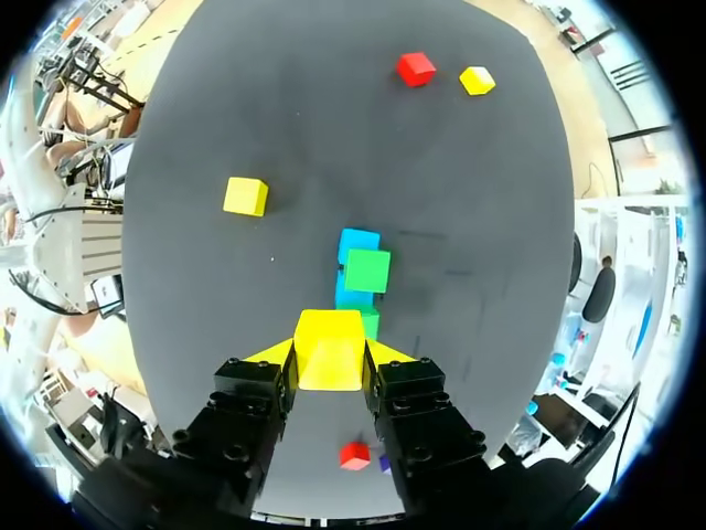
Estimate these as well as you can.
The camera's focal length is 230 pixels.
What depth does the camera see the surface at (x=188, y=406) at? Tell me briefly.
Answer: About 9.3 in from the camera.
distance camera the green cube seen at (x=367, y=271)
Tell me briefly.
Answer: Maybe 6.5 in.
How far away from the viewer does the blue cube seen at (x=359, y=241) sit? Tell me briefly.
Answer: About 7.5 in from the camera.
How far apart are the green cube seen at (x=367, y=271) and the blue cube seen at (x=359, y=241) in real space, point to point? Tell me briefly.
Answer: My estimate is 1.4 in.
